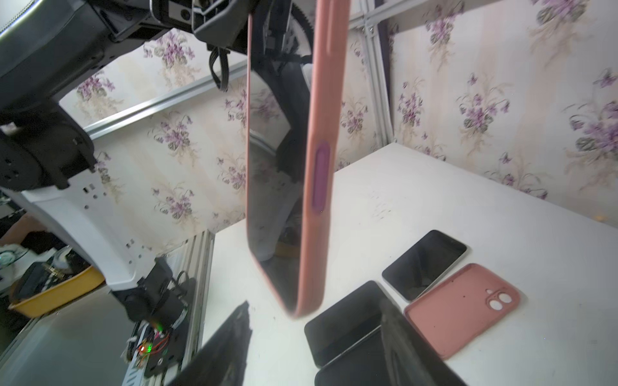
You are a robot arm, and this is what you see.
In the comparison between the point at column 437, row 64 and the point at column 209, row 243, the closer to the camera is the point at column 437, row 64.
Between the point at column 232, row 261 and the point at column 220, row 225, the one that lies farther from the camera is the point at column 220, row 225.
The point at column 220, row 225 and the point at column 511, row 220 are 80.0 cm apart.
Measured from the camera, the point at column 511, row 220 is 40.7 cm away.
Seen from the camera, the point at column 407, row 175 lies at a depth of 62.5 cm.
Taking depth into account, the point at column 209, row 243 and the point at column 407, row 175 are 63.8 cm apart.
